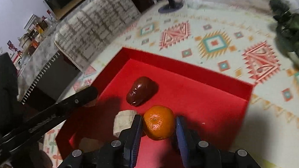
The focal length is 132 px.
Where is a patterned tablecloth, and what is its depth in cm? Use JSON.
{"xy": [215, 41], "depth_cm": 21.8}
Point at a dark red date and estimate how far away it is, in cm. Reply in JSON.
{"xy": [141, 91], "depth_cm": 18.2}
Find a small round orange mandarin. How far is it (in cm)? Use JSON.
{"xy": [159, 122], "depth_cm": 11.4}
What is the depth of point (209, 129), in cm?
14.1
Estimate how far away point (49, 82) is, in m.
1.17
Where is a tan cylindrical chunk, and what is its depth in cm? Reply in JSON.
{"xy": [124, 122], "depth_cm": 15.1}
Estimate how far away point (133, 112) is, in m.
0.16
